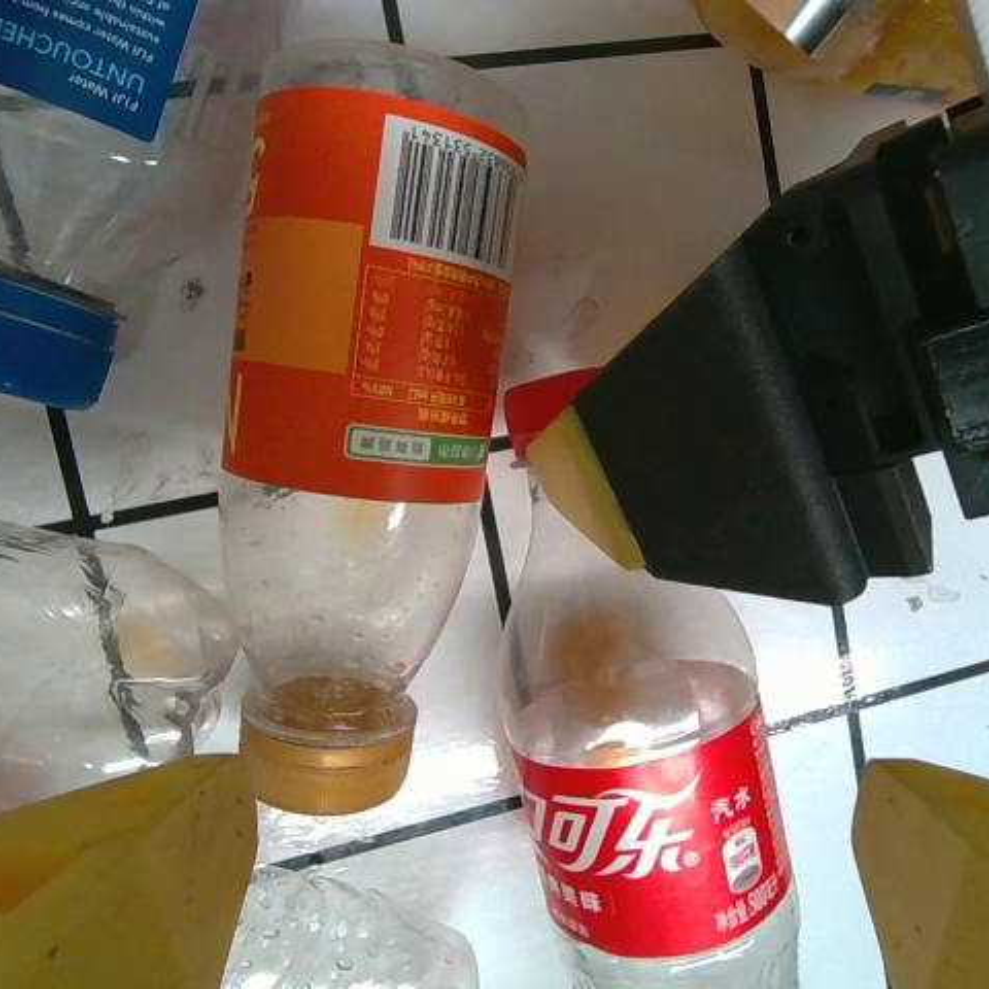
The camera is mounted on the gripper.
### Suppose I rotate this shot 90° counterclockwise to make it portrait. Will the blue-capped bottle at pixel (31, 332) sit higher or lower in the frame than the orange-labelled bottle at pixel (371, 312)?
lower

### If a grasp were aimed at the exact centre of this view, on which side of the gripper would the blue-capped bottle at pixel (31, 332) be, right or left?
left

